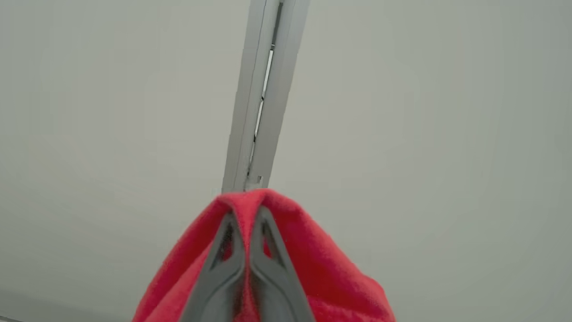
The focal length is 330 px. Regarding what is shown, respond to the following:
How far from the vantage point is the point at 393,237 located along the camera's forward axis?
50.6 centimetres

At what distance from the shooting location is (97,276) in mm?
550

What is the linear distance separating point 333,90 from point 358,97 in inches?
1.34

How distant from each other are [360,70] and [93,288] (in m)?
0.58

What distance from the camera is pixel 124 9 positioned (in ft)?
1.38

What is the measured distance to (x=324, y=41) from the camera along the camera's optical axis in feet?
1.42

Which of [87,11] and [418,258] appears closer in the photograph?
[87,11]

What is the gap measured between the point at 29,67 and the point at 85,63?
0.316 feet

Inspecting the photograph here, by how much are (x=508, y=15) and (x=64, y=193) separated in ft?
2.19

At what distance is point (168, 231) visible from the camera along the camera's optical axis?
0.52 m

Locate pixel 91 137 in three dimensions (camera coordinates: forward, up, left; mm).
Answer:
(475, 36, 299)

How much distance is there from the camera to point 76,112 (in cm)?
46.4

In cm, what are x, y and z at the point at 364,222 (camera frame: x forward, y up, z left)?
(50.3, -9.0, -11.2)

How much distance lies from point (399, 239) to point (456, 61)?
250 mm

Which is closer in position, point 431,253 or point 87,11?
point 87,11

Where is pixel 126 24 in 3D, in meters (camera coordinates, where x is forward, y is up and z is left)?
(0.426, 0.187, 0.218)

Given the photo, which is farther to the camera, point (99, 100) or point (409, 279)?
point (409, 279)

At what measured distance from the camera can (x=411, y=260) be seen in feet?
1.69

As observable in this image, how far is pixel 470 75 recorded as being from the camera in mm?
434

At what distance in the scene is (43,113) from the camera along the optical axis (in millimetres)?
466
